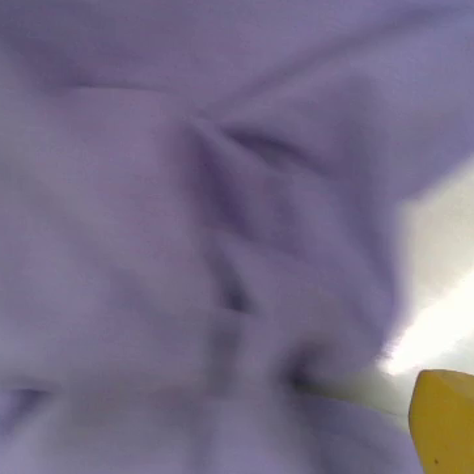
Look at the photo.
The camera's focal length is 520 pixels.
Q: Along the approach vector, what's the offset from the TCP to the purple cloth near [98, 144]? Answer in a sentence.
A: Depth-wise, along the approach, the purple cloth near [98, 144] lies in front of the fingers by 107 mm.
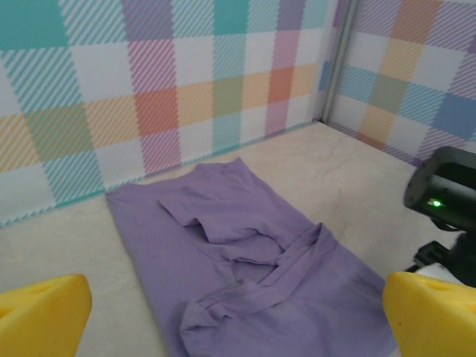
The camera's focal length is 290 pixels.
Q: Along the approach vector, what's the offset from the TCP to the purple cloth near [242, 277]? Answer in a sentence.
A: Depth-wise, along the approach, the purple cloth near [242, 277] lies in front of the fingers by 246 mm.
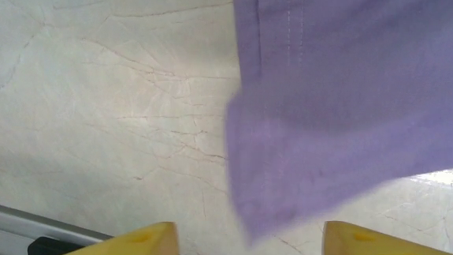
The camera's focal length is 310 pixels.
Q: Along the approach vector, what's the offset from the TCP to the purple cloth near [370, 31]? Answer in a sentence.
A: Depth-wise, along the approach, the purple cloth near [370, 31] lies in front of the fingers by 85 mm.
